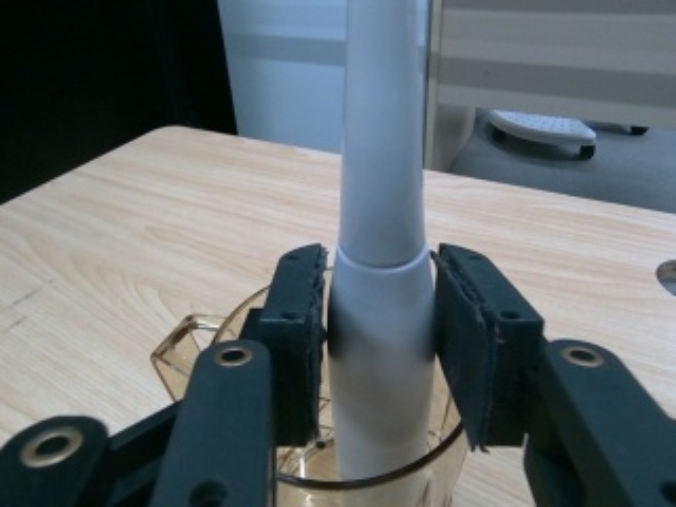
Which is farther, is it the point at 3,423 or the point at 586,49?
the point at 586,49

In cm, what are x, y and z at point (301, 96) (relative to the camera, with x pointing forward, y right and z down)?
(149.1, -12.0, -51.2)

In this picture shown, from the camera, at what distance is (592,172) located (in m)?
1.516

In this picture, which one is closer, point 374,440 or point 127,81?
point 374,440

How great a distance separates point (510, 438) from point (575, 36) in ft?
4.096

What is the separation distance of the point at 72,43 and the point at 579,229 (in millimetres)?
1285

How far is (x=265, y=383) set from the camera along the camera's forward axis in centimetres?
6.4

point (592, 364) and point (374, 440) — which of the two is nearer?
point (592, 364)

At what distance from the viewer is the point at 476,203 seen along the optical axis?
0.373 metres

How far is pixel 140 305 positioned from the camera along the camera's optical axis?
29.9 cm

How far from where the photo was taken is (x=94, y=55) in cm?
120.7

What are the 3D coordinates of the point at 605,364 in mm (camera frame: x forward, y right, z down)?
(67, 39, 16)

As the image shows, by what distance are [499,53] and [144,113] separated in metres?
1.024

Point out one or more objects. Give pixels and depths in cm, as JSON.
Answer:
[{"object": "toothbrush", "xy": [381, 159], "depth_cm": 7.7}]

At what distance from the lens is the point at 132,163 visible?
47.5cm

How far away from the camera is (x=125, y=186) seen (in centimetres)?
43.5

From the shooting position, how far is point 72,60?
1.165 meters

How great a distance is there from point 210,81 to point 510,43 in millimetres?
860
